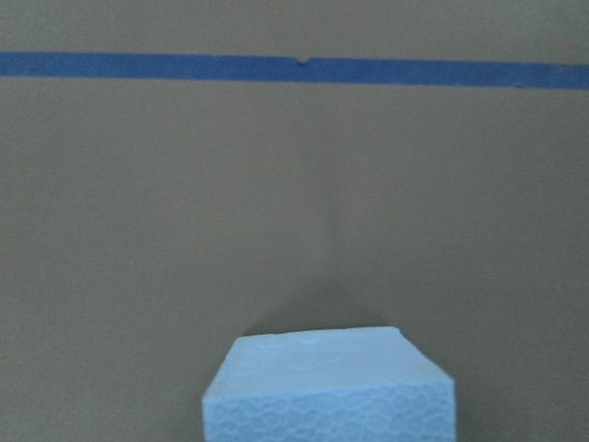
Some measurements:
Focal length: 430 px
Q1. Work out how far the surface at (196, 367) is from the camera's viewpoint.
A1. Its depth is about 16.9 cm.

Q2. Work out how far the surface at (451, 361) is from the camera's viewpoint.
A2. Its depth is about 16.7 cm.

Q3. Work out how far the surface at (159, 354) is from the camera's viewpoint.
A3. Its depth is about 17.0 cm.

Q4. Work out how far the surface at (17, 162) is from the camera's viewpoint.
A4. Its depth is about 17.2 cm.

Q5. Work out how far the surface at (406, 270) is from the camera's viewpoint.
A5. Its depth is about 16.9 cm.

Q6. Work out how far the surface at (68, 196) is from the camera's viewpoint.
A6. Its depth is about 17.1 cm.

